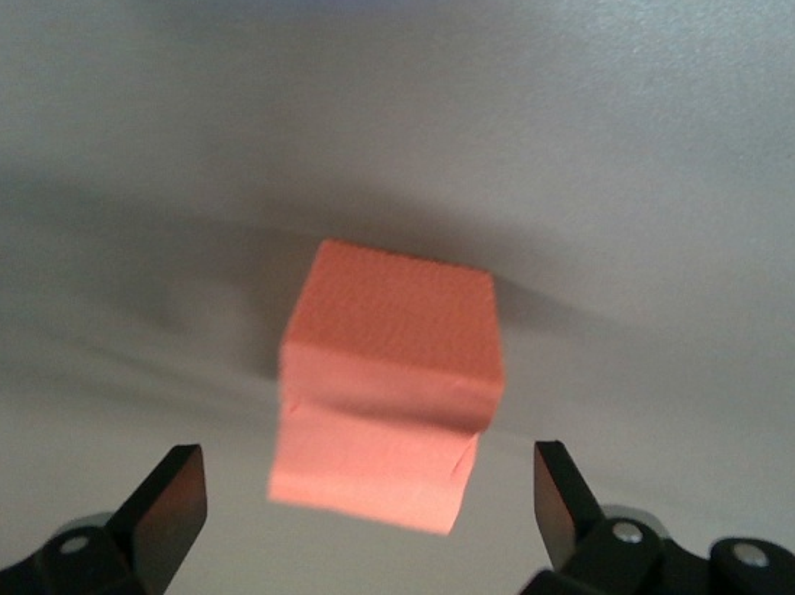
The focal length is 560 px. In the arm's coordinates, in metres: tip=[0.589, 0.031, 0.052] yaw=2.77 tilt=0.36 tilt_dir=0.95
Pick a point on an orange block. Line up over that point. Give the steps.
Orange block: at (390, 384)
Going straight down, the gripper lands at: (370, 453)
Error right in the image ≈ 0.007 m
Error up in the image ≈ 0.029 m
Image right, in the arm's axes = (cos(yaw), sin(yaw)) = (cos(2.77), sin(2.77)) = (-0.932, 0.363)
Image up, in the arm's axes = (-sin(yaw), cos(yaw)) = (-0.363, -0.932)
Move = error right × image right + error up × image up = 0.007 × (-0.932, 0.363) + 0.029 × (-0.363, -0.932) = (-0.017, -0.024) m
Goal = tip + move = (0.589, 0.031) + (-0.017, -0.024) = (0.572, 0.007) m
Length of the move = √((-0.017)² + (-0.024)²) = 0.029 m
Lined up before moving (within 0.02 m)? 0.029 ≥ 0.02, so no
